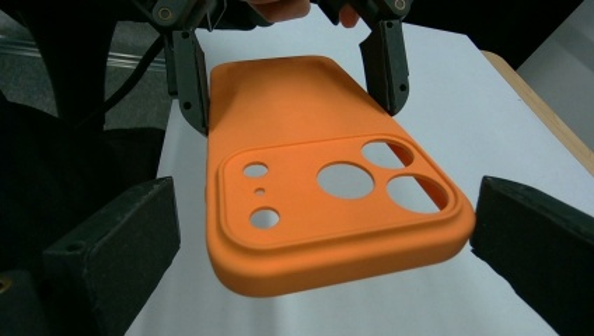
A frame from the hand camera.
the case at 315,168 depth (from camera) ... 0.081 m
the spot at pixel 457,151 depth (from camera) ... 0.347 m
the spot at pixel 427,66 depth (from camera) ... 0.468 m
